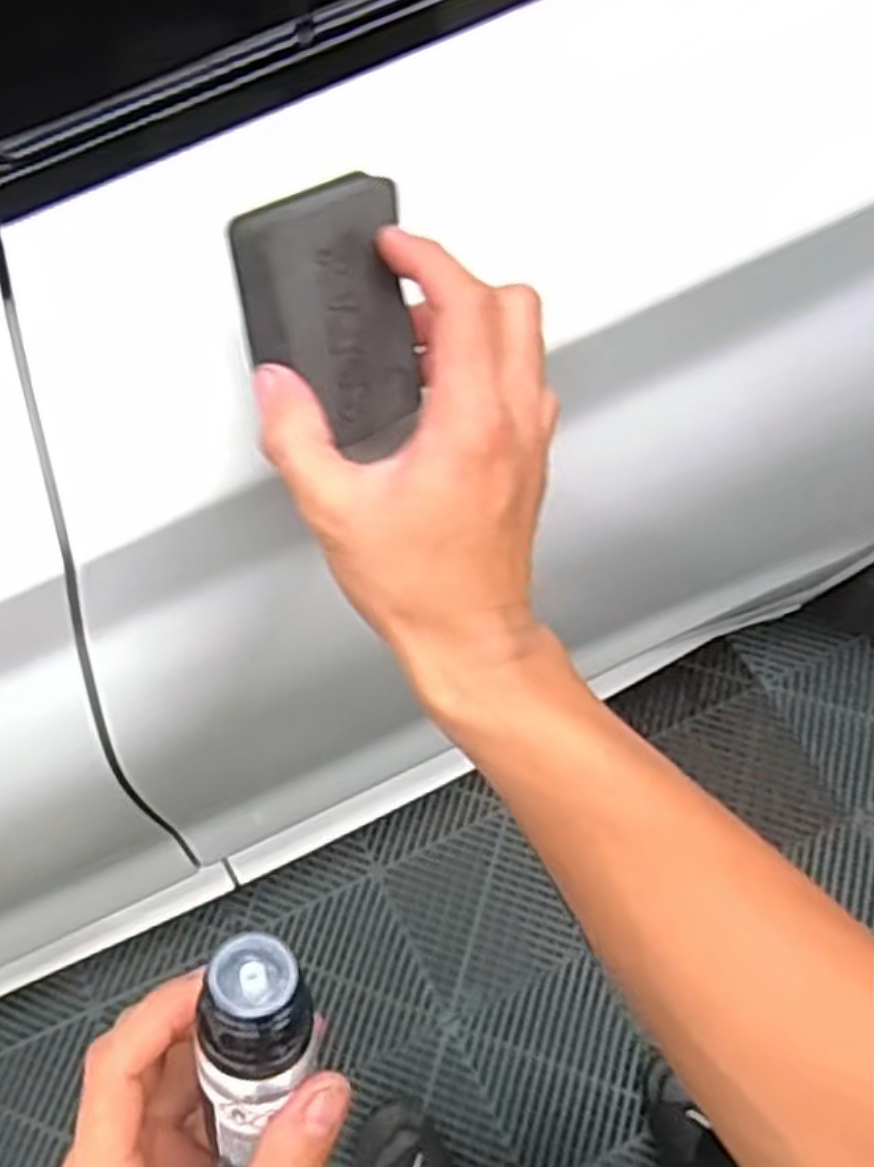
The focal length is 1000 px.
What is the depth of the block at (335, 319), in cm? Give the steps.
Opposite edges: (324, 184), (364, 464)
Physical size ~ 9.6 cm
Size in the image = sqrt((364 - 324)**2 + (464 - 184)**2) = 283 px
Depth = focal length * physical size / size in the image = 1000 * 9.6 / 283 = 33.9 cm
